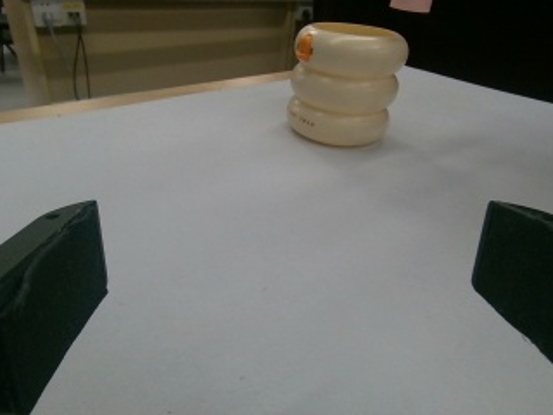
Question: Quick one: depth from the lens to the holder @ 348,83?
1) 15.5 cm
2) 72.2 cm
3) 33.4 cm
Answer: 3)

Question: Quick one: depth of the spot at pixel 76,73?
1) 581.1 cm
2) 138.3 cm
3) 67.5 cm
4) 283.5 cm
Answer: 2)

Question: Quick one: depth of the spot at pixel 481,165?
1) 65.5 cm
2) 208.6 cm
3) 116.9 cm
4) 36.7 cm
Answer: 4)

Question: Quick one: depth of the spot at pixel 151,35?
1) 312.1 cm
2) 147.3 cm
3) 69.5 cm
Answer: 2)

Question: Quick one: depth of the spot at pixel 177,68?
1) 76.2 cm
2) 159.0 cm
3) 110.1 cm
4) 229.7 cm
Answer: 2)

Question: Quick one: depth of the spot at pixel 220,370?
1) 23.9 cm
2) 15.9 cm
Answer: 2)

